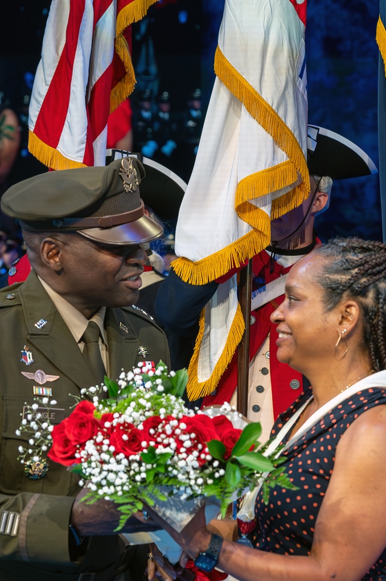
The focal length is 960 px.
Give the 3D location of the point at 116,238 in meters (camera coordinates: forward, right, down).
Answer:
(2.28, -0.18, -0.12)

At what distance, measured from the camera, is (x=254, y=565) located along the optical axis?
1.87 meters

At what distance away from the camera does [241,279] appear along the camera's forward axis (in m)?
3.44

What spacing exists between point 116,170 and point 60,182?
0.14 meters

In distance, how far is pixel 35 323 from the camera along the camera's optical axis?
2.25m

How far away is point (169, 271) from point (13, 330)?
51.8 inches

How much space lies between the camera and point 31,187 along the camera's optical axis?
229 cm

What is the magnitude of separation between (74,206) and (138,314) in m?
0.48

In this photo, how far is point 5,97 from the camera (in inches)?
232

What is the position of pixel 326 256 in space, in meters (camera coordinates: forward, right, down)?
(2.12, 0.29, -0.08)

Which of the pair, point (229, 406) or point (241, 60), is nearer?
point (229, 406)

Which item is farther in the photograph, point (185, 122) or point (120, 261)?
point (185, 122)

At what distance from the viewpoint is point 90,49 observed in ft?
12.2

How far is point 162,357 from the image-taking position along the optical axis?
8.36 feet

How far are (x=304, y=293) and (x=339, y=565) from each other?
0.58 m

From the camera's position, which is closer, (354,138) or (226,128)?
(226,128)

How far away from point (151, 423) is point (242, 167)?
1.73 metres

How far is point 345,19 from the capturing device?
17.4 ft

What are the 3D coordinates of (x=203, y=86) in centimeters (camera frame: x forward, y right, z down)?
(552, 6, -117)

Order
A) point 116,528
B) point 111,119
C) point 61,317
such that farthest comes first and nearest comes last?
point 111,119 → point 61,317 → point 116,528

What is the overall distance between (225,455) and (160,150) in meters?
4.09

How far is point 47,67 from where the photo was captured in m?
3.78

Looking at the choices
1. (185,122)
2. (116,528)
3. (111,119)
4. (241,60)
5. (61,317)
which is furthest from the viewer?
(185,122)
